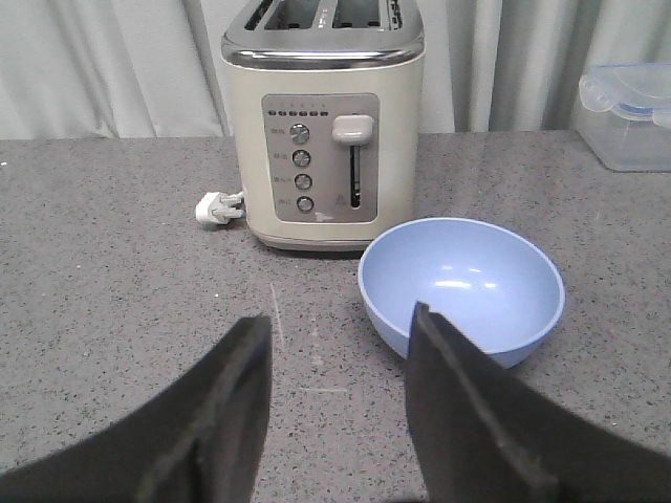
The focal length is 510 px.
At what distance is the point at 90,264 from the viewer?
45.1cm

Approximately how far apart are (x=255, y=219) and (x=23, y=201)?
281 millimetres

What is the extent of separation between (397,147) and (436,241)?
0.261 feet

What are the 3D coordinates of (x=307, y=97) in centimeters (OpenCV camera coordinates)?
(-2.0, -8.9, 35.3)

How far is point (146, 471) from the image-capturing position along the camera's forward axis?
0.06 meters

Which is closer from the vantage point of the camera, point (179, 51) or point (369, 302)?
point (369, 302)

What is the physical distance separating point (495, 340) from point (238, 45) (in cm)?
26.8

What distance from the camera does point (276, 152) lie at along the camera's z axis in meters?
0.38

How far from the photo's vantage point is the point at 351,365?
35.4 cm

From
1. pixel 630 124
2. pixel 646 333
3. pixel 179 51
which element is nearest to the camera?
pixel 646 333

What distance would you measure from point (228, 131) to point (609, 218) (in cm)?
43.9

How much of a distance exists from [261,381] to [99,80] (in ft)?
2.06

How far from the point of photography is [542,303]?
34.0cm

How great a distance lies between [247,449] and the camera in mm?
95

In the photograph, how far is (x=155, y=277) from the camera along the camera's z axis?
17.10 inches

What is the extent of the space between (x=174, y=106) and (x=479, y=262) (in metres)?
0.43

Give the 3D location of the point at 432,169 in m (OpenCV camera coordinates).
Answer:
(0.106, -0.065, 0.567)

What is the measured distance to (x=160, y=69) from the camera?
1.982 feet

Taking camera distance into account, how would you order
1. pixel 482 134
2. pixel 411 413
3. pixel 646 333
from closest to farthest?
pixel 411 413 → pixel 646 333 → pixel 482 134

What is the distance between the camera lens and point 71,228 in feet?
1.63

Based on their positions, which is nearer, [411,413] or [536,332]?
[411,413]

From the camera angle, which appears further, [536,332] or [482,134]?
[482,134]

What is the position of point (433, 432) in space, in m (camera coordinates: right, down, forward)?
(0.019, 0.039, 0.099)
